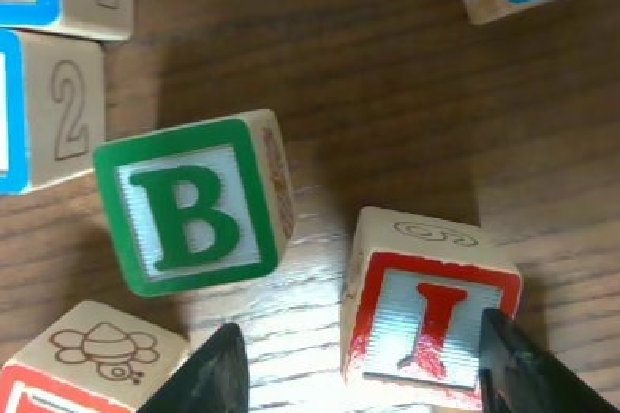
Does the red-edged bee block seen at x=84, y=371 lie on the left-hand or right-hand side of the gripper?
Left
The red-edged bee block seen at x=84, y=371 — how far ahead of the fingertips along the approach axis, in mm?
About 8 mm
